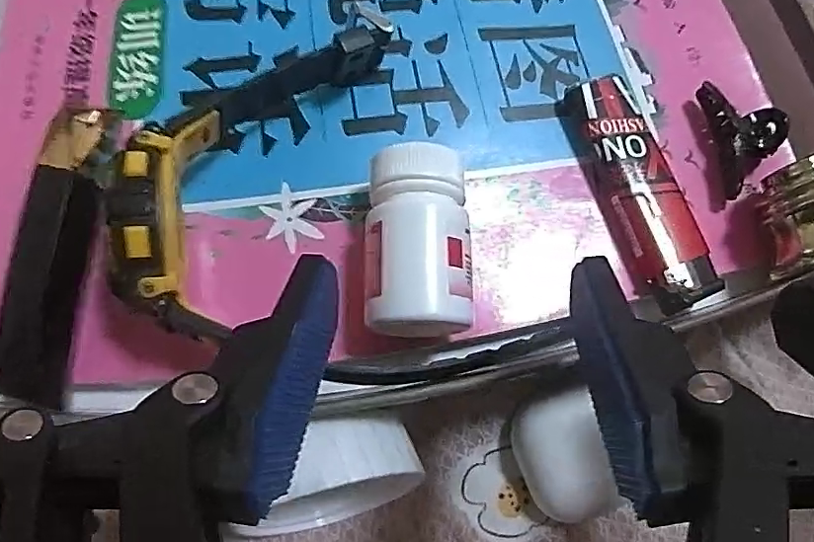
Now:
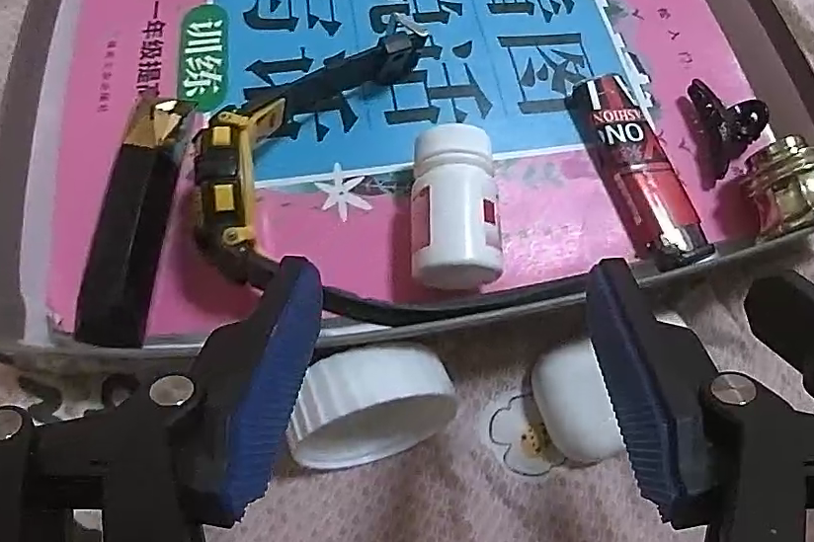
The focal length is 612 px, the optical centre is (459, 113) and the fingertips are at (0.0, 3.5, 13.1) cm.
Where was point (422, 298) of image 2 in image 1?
[378, 352]
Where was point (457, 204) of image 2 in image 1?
[416, 245]
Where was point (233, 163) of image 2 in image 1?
[148, 198]
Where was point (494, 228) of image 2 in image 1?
[461, 271]
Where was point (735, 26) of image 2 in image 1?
[748, 18]
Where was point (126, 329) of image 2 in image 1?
[46, 380]
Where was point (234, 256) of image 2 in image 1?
[153, 309]
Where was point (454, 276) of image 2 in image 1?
[414, 329]
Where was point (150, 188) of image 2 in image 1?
[67, 217]
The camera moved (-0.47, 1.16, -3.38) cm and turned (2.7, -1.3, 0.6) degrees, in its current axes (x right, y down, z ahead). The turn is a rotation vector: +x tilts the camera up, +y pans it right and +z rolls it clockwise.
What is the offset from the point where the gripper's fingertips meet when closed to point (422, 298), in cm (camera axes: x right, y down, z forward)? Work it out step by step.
In image 1: (378, 352)
Lens distortion: small
With the camera's turn undone = (378, 352) rotated by (-2.7, 1.3, -0.6) degrees = (393, 386)
Parallax in y = 386 - 298 = 88 px
Pixels from centre = 386 - 113 = 273 px
Depth = (focal length * move down - pixels from centre * move ahead) / parallax = (612 * 1.16 - 273 * (-3.38)) / 88 = (709.92 - (-922.74)) / 88 = 1632.66 / 88 = 18.6 cm
Right of the camera: about -1.2 cm
Down from the camera: about 5.8 cm
Offset = (right, down, depth) - fingertips = (-1.2, 5.8, 18.6) - (0.0, 3.5, 13.1) = (-1.2, 2.3, 5.5) cm
Between the fingers? no
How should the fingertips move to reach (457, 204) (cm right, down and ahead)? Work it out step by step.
In image 1: (416, 245)
Lens distortion: small
With the camera's turn undone = (416, 245) rotated by (-2.7, 1.3, -0.6) degrees = (431, 276)
Parallax in y = 276 - 204 = 72 px
Pixels from centre = 276 - 113 = 163 px
Depth = (focal length * move down - pixels from centre * move ahead) / parallax = (612 * 1.16 - 163 * (-3.38)) / 72 = (709.92 - (-550.94)) / 72 = 1260.86 / 72 = 17.5 cm
Right of the camera = (x - centre x) * depth / focal length = (457 - 459) * 17.5 / 612 = -0.1 cm
Down from the camera = (y - centre y) * depth / focal length = (204 - 113) * 17.5 / 612 = 2.6 cm
Offset = (right, down, depth) - fingertips = (-0.1, 2.6, 17.5) - (0.0, 3.5, 13.1) = (-0.1, -0.9, 4.4) cm
Between the fingers? no
